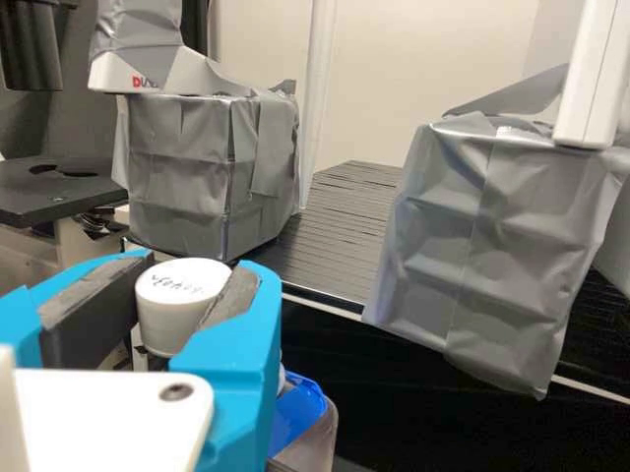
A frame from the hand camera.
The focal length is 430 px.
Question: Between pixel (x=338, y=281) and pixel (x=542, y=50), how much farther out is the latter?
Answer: ~135 millimeters

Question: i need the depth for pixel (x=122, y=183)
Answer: ~324 millimeters

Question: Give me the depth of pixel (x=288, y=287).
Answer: ~292 millimeters

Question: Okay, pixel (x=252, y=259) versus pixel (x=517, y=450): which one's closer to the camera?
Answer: Pixel (x=252, y=259)

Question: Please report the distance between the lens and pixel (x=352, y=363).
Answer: ~463 millimeters

